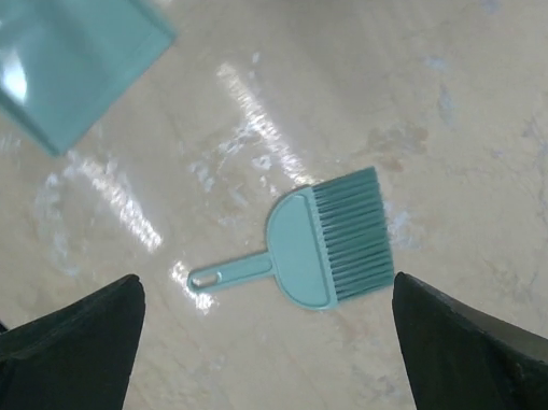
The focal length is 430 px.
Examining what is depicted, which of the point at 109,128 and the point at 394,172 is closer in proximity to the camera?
the point at 109,128

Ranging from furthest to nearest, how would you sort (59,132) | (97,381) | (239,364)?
(239,364)
(59,132)
(97,381)

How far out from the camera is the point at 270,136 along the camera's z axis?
0.380 metres

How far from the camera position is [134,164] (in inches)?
14.49

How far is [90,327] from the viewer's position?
0.101m

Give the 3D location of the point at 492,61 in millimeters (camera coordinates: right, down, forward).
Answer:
(201, -132, 396)

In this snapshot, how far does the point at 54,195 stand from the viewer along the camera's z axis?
36.3 centimetres

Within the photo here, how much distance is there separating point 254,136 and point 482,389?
31.7 cm

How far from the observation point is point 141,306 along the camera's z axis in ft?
0.466

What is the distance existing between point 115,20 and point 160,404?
352 millimetres

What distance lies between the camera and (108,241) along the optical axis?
1.232 ft

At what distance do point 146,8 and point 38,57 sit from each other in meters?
0.096

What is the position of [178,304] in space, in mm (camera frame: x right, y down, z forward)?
(-90, 93, 393)

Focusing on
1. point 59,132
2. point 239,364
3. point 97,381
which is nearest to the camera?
point 97,381

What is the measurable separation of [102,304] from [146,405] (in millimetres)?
352

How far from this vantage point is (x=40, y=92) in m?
0.349

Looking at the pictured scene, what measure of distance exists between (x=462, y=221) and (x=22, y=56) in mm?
418

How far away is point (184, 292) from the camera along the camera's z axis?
1.287 ft

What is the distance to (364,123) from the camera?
38.9 centimetres

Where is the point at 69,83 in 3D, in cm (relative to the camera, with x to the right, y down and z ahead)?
(-16.8, -10.0, 35.1)

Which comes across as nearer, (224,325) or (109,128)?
(109,128)

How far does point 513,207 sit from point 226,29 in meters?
0.322

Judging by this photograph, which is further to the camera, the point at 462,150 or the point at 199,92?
the point at 462,150
